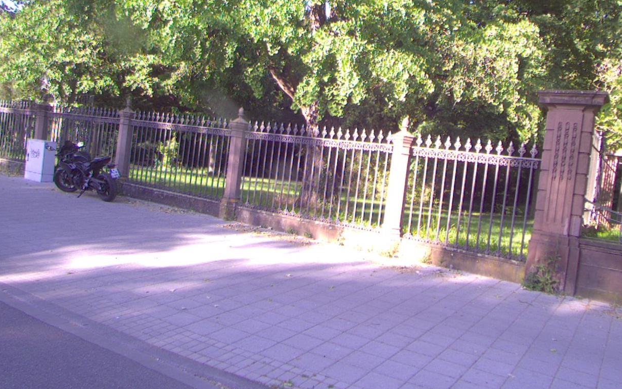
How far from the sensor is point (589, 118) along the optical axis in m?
6.64

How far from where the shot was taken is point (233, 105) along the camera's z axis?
31.0m

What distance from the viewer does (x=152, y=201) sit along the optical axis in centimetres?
1180

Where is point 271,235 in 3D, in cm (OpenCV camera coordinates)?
(-71, 71, 928)

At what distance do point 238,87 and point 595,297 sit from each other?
2334cm

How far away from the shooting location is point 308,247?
8.58 metres

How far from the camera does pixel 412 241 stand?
8.21 metres

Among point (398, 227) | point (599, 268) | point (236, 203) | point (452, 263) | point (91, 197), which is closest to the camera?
point (599, 268)

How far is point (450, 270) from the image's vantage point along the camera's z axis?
7.74 meters

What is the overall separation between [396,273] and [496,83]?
4840 millimetres

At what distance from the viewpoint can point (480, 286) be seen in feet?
22.3

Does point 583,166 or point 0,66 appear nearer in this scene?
point 583,166

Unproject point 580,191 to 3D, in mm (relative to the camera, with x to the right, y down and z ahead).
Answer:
(3702, -33, 6695)

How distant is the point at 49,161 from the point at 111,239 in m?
7.02

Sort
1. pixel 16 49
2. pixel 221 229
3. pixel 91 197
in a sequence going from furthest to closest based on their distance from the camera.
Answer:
pixel 16 49 → pixel 91 197 → pixel 221 229

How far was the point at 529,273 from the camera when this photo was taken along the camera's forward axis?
7.05 m

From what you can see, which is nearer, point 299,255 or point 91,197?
point 299,255

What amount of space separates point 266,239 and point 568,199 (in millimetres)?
4803

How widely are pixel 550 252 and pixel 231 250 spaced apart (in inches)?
183

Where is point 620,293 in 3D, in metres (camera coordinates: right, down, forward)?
(4.12, 1.27, 6.49)

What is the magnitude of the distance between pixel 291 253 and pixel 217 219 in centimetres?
284

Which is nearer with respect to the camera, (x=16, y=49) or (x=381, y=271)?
(x=381, y=271)

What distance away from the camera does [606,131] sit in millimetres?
10657
